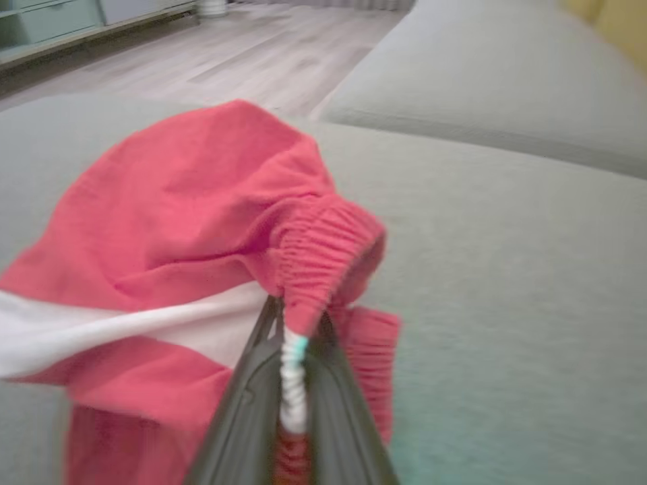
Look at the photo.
Prompt: The spot at x=80, y=33 vs the spot at x=488, y=341: is the first one nearer the camera? Format: JSON
Response: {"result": false}

Prompt: For this image, is the spot at x=449, y=292 less than 40 cm away from the camera? Format: JSON
Response: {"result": true}

Prompt: Tell me how much more distant the spot at x=246, y=57 is than the spot at x=457, y=20. Measure in cm. Format: JSON
Response: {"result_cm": 109.4}

Prompt: Estimate how far from the lens the spot at x=530, y=117 is. Measure in cm. Format: JSON
Response: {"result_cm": 47.7}

Prompt: What's the camera's distance to the spot at x=588, y=172? Measure in cm. Format: JSON
Response: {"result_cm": 31.3}

Prompt: If you measured straight from the spot at x=488, y=341 to the spot at x=449, y=292 with a ruler, what would you get? Measure in cm. Format: JSON
Response: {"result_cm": 3.2}

